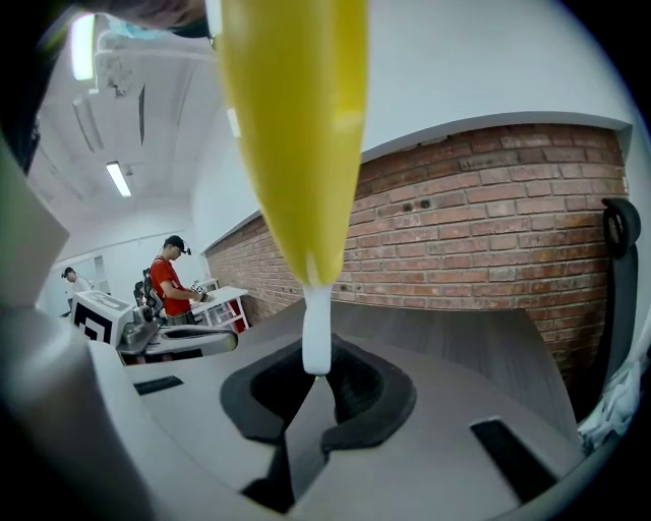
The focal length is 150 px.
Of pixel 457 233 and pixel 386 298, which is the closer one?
pixel 457 233

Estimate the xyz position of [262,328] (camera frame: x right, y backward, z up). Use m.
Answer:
(-0.320, -0.709, -0.359)

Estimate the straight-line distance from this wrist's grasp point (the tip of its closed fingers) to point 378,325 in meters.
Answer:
0.568

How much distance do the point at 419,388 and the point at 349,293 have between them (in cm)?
58.1

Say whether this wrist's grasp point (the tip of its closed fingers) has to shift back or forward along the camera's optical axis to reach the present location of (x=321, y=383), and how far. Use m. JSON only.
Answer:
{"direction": "forward", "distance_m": 0.254}

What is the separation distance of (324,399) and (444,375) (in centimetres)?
31.1

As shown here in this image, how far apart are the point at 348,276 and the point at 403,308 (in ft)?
1.048

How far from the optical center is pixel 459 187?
422mm

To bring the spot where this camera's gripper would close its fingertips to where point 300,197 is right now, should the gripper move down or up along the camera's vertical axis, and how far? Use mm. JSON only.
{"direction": "up", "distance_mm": 78}

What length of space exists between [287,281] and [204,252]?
307.0 cm

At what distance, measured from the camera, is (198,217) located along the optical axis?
2355mm

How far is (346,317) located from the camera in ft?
2.264

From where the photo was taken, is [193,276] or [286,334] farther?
[193,276]

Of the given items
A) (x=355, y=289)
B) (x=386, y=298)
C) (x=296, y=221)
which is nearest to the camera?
(x=296, y=221)

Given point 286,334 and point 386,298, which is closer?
point 286,334

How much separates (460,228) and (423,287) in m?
0.279

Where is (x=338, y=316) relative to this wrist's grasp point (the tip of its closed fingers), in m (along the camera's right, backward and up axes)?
(0.067, -0.607, -0.234)

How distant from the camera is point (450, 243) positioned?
0.488 m

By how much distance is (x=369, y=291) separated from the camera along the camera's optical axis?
2.460ft

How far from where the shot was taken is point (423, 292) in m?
0.586

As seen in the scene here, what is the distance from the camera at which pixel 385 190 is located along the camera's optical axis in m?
0.598

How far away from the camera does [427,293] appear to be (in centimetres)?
57.5

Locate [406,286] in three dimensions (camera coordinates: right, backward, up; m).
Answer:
(0.358, -0.630, -0.127)

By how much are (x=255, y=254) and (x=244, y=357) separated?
1.053 metres

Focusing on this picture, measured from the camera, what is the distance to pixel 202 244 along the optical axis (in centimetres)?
249.6

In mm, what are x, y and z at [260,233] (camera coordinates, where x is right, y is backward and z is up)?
(-560, -1258, 210)

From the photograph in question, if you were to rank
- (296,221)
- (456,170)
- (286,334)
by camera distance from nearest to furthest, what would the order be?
1. (296,221)
2. (456,170)
3. (286,334)
